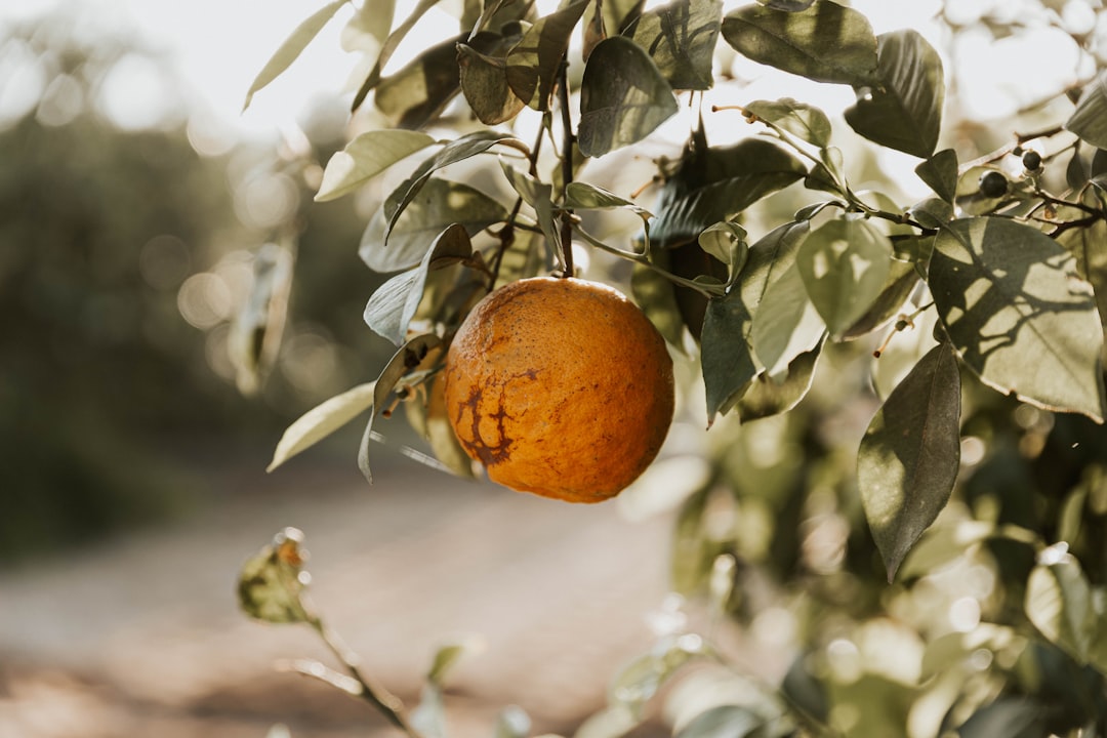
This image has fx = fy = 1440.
wondering how long the green leaf at [912, 456] is
(in m) No need to be exact. Digits only.
=> 0.07
the orange fruit at [559, 387] how wide
(in m) No need to be exact. Digits only.
=> 0.08
